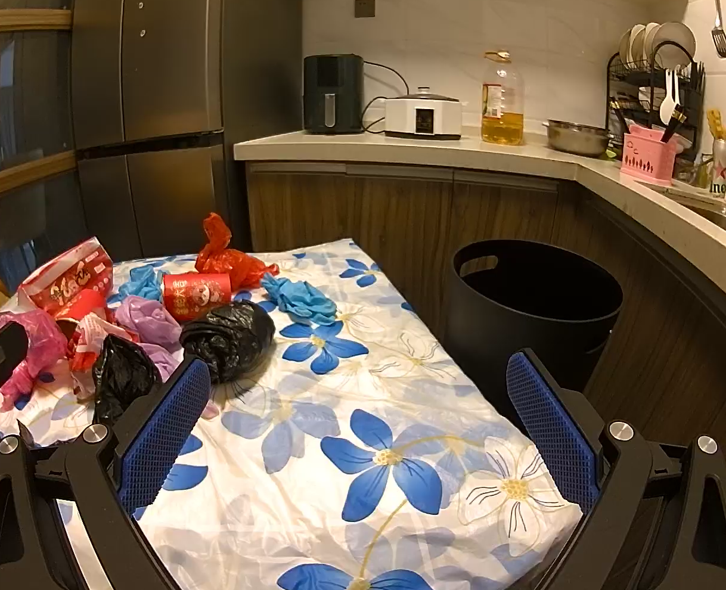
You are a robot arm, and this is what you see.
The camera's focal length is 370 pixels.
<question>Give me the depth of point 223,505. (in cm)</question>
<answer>Around 22 centimeters.</answer>
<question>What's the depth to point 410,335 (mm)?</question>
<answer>Around 435 millimeters.</answer>
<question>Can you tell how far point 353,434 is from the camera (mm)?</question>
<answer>Around 289 millimeters.</answer>
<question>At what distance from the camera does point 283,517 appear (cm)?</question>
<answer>Around 22 centimeters.</answer>
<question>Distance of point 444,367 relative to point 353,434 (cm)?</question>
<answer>Around 14 centimeters.</answer>
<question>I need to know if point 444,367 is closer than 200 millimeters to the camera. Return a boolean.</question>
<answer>False</answer>
